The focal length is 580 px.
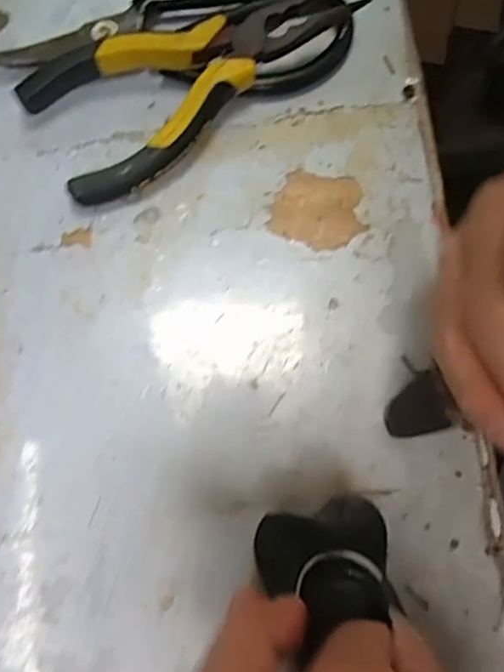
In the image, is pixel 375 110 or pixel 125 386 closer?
pixel 125 386

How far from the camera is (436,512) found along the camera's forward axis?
23.4 cm

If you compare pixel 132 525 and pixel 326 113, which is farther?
pixel 326 113

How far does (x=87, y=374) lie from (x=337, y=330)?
0.106m

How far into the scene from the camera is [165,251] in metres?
0.251

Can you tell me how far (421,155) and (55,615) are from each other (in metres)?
0.246

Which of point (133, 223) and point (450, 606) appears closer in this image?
point (450, 606)

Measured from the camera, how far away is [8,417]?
0.230 m

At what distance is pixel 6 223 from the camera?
0.249m

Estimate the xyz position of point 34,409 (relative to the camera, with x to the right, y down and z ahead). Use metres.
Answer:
(-0.090, 0.030, 0.231)

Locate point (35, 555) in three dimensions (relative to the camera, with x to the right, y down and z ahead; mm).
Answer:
(-84, 84, 219)

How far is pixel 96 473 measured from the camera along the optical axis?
22.8cm

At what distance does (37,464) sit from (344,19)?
0.237 metres

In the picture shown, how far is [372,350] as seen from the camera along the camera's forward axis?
9.75 inches

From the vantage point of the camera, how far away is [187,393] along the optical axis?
0.238 meters

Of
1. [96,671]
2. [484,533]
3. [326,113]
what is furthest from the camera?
[326,113]

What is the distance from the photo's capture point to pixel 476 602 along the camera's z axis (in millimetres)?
228

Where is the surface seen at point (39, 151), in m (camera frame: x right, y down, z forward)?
(-0.099, -0.086, 0.258)

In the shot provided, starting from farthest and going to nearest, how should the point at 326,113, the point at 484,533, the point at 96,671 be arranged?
the point at 326,113
the point at 484,533
the point at 96,671

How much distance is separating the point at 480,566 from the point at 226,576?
9.6cm

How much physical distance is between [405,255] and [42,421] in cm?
16.9

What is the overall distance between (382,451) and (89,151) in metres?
0.183

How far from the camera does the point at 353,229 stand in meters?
0.260
